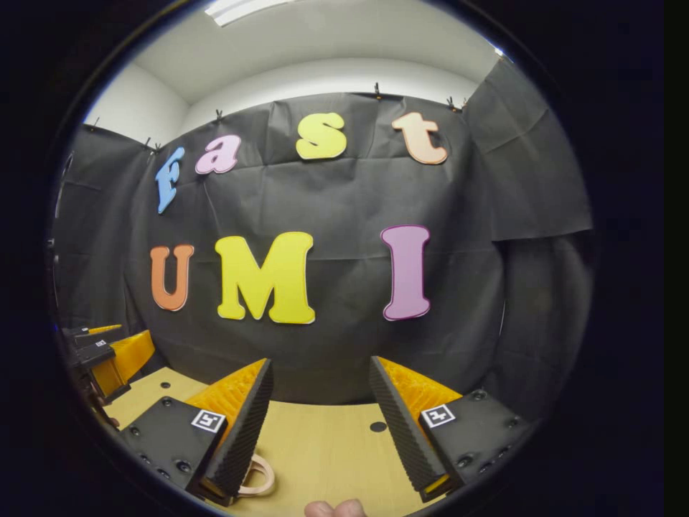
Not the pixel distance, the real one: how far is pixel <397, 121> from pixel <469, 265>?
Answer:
60.6 cm
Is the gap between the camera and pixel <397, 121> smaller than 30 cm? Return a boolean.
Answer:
False
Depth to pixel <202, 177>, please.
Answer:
71.3 cm
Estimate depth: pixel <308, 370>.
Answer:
67.7 cm
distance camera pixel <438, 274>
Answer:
67.0 cm
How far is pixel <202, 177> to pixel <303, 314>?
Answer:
67.1 cm
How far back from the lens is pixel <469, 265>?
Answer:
67.2 cm
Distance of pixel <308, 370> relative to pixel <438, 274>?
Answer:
53.3 cm
